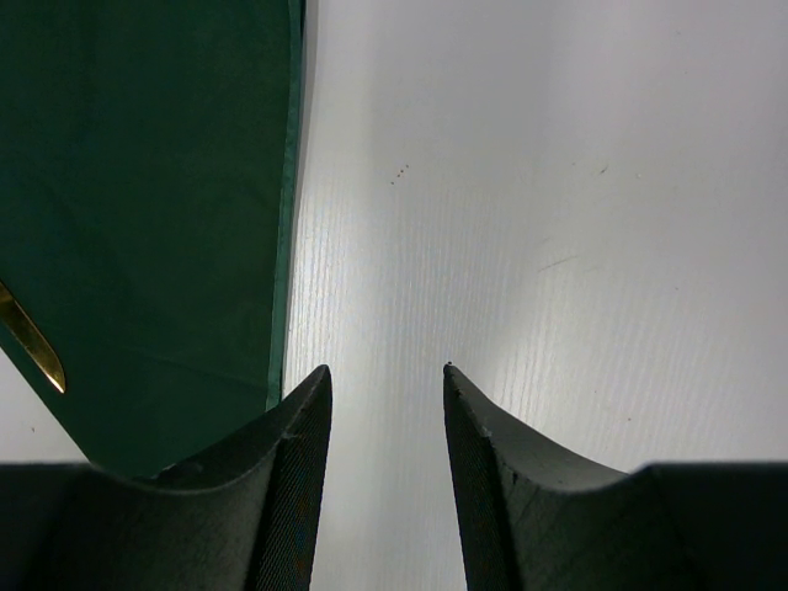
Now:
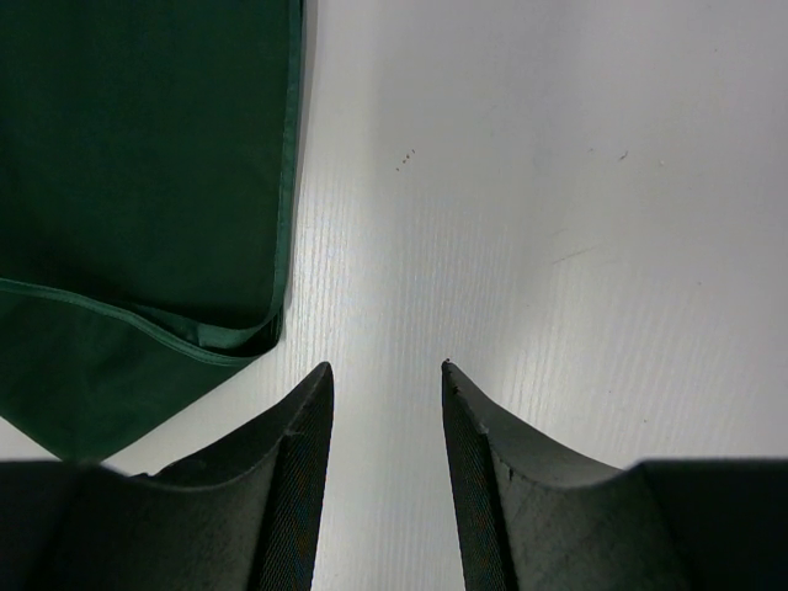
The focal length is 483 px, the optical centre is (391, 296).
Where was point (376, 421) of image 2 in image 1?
[373, 424]
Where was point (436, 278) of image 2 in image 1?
[430, 286]
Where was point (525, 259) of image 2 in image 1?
[513, 266]
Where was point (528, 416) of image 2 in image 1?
[519, 417]
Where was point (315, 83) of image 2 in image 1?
[314, 102]
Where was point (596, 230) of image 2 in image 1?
[579, 239]
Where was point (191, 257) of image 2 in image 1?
[195, 268]
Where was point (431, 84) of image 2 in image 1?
[423, 103]
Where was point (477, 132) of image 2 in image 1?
[466, 148]
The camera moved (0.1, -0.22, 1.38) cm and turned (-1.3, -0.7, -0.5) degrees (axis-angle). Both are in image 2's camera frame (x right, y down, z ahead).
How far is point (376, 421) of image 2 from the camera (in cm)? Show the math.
Same point in image 1: (373, 424)
Lens distortion: small
With the camera's turn undone = (373, 424) rotated by (1.3, 0.7, 0.5) degrees = (378, 412)
Shift in y = 412 - 421 = -9 px, too small to triangulate
Depth by eye ≈ 29.4 cm
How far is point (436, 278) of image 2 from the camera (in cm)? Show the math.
Same point in image 1: (430, 286)
Lens distortion: small
With the camera's turn undone = (430, 286) rotated by (1.3, 0.7, 0.5) degrees = (436, 275)
Shift in y = 275 - 278 = -3 px, too small to triangulate
Depth by eye ≈ 26.3 cm
